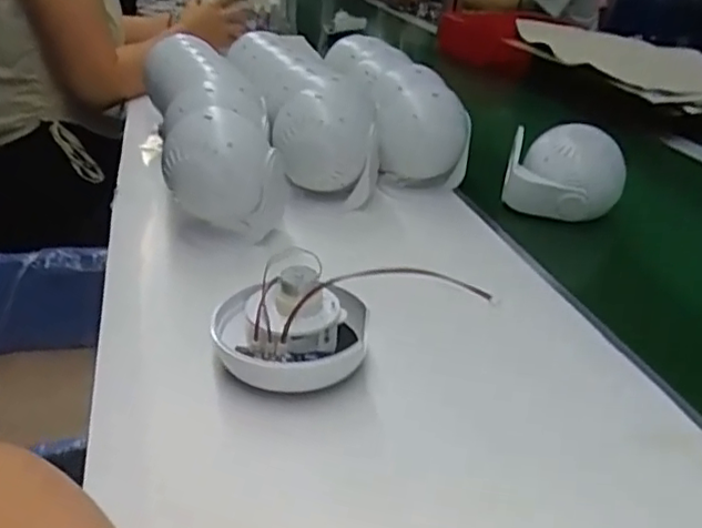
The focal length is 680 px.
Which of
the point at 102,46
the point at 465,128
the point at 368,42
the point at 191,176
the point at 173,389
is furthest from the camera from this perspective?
the point at 102,46

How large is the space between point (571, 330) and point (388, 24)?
209.1 cm

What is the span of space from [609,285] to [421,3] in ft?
6.55

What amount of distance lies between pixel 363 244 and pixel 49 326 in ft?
1.83

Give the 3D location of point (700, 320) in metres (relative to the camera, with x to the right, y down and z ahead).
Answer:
(0.367, 0.059, 0.719)

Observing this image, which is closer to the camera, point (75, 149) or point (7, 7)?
point (7, 7)

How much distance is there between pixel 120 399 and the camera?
0.54 meters

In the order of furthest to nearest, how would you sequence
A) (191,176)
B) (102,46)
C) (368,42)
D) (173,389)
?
(102,46), (368,42), (191,176), (173,389)

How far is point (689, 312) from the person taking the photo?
71.8 centimetres

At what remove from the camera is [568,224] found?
0.75 m

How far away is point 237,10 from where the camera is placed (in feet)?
4.26

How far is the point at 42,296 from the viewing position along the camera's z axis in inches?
38.78

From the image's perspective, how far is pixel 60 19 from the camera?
1040 mm

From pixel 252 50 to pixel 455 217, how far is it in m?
0.42

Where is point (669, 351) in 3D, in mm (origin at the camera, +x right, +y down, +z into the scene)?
(340, 93, 732)

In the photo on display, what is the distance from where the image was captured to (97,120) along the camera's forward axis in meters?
1.14

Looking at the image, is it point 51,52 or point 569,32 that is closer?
point 51,52

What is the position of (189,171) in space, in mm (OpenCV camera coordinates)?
(-143, -82, 605)

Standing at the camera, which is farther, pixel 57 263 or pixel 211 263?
pixel 57 263

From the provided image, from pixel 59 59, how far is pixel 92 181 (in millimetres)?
207

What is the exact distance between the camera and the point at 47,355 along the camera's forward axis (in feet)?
3.32

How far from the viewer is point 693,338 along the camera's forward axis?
725mm

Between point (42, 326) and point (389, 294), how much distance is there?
26.61 inches
